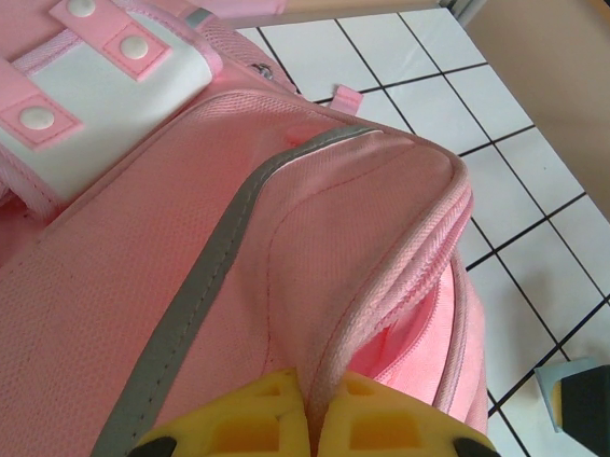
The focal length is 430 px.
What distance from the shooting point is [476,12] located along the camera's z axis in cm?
60.3

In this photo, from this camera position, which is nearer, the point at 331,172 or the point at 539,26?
the point at 331,172

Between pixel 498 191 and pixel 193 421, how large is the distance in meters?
0.44

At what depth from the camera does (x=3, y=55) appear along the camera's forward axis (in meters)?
0.19

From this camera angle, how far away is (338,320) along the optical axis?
7.7cm

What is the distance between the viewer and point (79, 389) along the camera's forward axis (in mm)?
134

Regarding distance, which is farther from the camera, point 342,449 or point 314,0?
point 314,0

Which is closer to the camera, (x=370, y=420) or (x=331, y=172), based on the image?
(x=370, y=420)

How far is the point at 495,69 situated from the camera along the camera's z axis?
1.983 feet

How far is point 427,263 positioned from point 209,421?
2.05 inches

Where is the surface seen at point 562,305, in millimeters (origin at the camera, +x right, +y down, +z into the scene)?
(248, 74, 409)

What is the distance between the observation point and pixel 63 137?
0.594 feet

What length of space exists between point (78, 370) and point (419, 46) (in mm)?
499

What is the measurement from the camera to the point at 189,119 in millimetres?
201

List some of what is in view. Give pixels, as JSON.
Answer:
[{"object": "grey reflective strip", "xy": [191, 301]}]

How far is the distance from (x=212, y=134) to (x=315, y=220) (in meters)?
0.11

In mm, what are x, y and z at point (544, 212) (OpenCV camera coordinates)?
(259, -17, 460)

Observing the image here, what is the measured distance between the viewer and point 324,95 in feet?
1.35
